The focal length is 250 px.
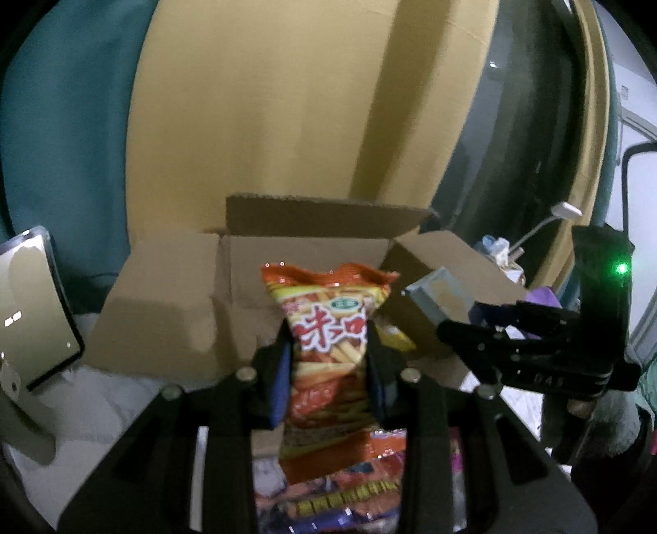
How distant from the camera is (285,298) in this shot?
111mm

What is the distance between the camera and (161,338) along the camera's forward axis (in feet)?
0.493

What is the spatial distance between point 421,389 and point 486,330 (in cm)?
11.6

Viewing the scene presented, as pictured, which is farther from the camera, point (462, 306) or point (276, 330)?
point (276, 330)

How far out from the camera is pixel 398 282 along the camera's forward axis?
399mm

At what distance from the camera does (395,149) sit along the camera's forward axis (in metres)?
0.309

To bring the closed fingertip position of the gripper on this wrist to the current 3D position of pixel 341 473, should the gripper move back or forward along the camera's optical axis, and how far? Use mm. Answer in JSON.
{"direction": "forward", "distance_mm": 21}

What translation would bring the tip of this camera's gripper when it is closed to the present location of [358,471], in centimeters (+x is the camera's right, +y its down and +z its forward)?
(2.6, 13.2, 2.1)

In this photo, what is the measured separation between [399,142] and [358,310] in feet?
0.923

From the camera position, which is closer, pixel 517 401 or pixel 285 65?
pixel 285 65

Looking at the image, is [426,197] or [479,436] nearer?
[479,436]

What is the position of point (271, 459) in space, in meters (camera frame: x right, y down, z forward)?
(-0.047, 0.166, 0.165)

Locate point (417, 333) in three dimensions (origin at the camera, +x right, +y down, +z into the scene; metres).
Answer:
(0.137, 0.102, 0.350)

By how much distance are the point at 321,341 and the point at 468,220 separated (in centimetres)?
101.5

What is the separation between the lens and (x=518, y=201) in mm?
832

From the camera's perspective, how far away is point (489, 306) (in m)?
0.191

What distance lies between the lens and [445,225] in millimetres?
891

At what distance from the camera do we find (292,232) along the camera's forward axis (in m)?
0.332

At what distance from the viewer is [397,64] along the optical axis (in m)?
0.263

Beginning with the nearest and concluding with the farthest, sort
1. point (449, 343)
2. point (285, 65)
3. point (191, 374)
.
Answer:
1. point (191, 374)
2. point (449, 343)
3. point (285, 65)

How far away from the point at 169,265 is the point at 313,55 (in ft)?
0.949

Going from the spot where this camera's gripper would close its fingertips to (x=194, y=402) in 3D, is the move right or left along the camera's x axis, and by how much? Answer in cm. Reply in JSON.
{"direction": "left", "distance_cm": 4.4}

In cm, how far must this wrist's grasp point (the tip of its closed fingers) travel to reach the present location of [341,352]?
3.7

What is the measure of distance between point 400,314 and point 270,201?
0.892 feet

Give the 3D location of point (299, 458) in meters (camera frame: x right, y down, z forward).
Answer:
(-0.011, 0.082, 0.083)

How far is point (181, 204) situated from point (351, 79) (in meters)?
0.278

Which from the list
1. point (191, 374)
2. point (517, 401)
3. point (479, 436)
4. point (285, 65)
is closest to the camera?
point (479, 436)
